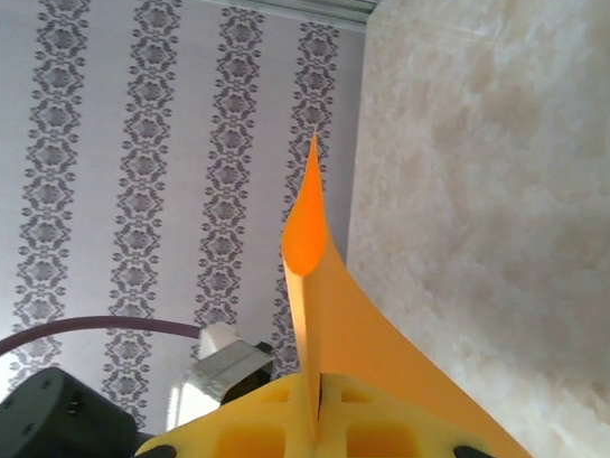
Operator: What distance separates the spot at (174,89) from the camera?
Options: 200.1 cm | 334.4 cm | 119.7 cm | 71.6 cm
Robot: 71.6 cm
Operator: What distance separates the spot at (448,27) from the camera?
Options: 26.2 cm | 45.0 cm
Robot: 45.0 cm
Operator: What distance separates the spot at (318,426) from the camera?
Options: 3.2 cm | 14.9 cm | 6.9 cm
Robot: 6.9 cm
